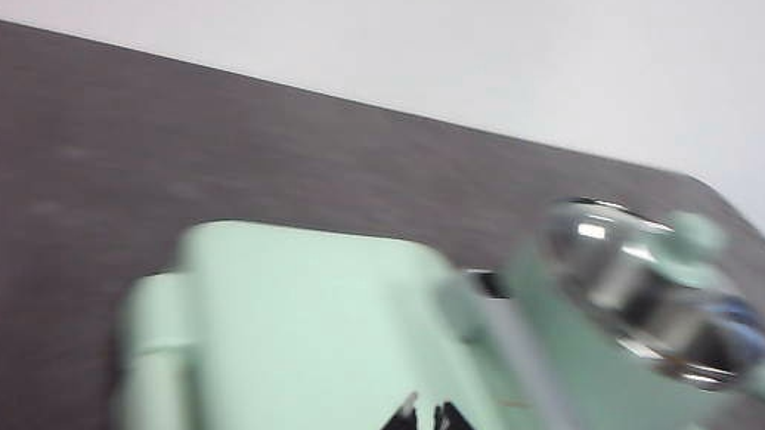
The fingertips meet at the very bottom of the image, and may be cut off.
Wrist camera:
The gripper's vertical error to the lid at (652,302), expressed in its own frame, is 9cm down.
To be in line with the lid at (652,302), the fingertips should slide 13cm right.
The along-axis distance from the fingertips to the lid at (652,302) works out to 26cm.
